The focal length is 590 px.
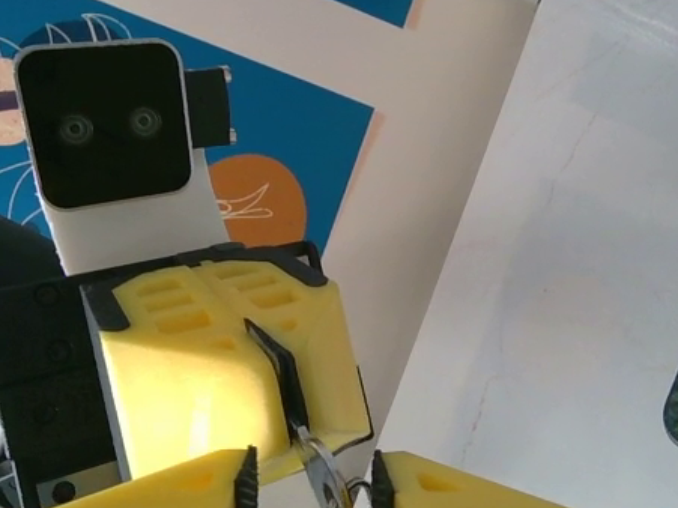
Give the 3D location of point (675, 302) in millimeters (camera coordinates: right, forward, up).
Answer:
(198, 357, -29)

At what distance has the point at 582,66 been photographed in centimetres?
56.4

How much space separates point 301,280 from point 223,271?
2.2 cm

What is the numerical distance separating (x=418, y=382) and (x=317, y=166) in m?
0.297

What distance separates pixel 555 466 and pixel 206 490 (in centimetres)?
38.4

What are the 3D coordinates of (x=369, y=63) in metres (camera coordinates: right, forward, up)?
(0.038, 0.763, 0.244)

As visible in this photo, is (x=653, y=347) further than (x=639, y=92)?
No

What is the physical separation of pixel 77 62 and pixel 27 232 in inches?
4.30

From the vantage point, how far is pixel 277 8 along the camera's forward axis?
28.97 inches

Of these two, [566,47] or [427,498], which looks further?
[566,47]

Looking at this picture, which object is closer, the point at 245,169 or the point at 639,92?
the point at 639,92

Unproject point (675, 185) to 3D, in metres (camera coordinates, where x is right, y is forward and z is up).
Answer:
(0.217, 0.392, 0.044)

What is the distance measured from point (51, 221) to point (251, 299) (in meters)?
0.072

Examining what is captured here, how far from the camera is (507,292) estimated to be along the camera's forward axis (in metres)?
0.550

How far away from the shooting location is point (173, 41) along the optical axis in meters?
0.715

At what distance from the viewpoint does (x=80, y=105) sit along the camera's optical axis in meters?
0.152

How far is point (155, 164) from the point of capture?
165 millimetres

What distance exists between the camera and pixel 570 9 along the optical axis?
2.072 ft

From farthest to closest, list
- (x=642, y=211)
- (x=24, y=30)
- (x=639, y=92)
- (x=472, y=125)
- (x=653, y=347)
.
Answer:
1. (x=472, y=125)
2. (x=24, y=30)
3. (x=639, y=92)
4. (x=642, y=211)
5. (x=653, y=347)

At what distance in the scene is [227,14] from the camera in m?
0.725

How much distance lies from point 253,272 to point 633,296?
1.077 feet

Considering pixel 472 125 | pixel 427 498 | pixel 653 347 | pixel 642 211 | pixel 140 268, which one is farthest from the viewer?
pixel 472 125

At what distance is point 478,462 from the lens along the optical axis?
0.494 m
